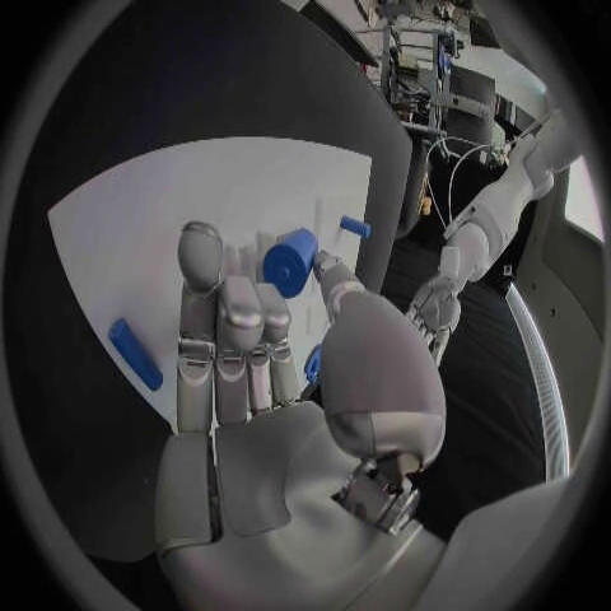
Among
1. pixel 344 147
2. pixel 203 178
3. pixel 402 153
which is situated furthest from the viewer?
pixel 402 153

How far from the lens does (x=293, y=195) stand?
0.505ft

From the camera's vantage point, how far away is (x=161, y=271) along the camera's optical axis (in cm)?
9.1

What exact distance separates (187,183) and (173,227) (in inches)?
0.95

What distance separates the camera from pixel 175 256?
9.7 centimetres

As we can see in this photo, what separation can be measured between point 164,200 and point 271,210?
8.9cm

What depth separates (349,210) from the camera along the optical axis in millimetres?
246

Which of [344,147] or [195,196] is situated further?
[344,147]

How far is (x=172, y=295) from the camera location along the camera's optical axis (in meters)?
0.103

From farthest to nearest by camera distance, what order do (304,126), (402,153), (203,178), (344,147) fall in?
(402,153), (344,147), (304,126), (203,178)

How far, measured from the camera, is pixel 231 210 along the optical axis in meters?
0.115

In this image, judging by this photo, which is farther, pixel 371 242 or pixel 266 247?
pixel 371 242

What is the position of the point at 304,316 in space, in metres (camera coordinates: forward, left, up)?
(0.266, -0.006, -0.014)

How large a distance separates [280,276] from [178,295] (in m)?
0.081

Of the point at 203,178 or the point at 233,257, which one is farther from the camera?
the point at 233,257

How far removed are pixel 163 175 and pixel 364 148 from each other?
278mm

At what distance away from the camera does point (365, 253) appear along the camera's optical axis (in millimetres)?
390

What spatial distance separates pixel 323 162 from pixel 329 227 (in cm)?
7.1

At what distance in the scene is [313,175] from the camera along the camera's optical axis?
16.2cm

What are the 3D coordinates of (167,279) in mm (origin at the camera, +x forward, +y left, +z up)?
(97, 93, 14)

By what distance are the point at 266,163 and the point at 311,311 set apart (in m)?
0.189

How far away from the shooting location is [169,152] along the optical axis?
67 millimetres

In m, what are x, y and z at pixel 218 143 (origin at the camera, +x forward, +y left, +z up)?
(0.087, 0.056, 0.087)
